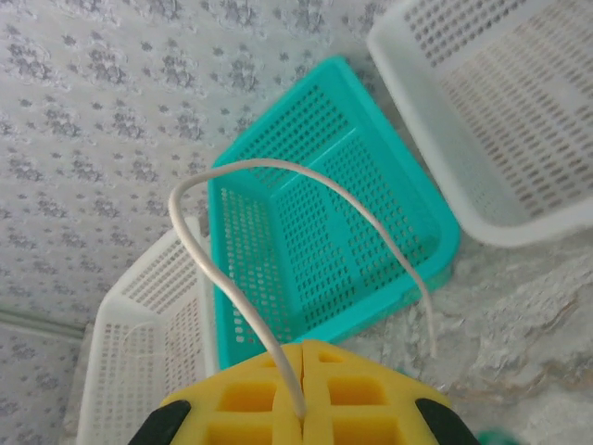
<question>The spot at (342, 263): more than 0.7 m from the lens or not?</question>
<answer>No</answer>
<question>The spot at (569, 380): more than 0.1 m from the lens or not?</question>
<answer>Yes</answer>
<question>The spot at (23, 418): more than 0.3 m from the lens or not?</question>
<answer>Yes</answer>
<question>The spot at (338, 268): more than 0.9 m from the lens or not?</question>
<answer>No</answer>
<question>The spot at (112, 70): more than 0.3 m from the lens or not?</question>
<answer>Yes</answer>
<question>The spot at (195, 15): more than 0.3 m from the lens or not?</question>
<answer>Yes</answer>
